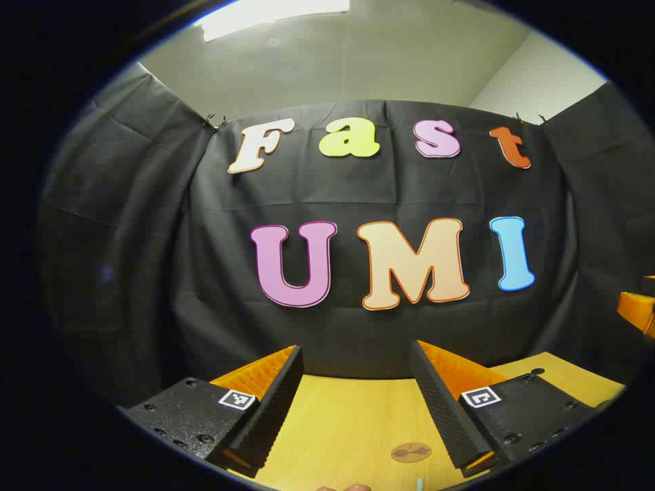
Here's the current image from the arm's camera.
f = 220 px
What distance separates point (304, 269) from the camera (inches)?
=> ~27.2 inches
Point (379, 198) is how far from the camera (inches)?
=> ~27.3 inches
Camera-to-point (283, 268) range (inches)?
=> ~27.5 inches
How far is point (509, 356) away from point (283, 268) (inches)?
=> ~37.1 inches
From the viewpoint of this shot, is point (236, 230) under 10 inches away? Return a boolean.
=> false
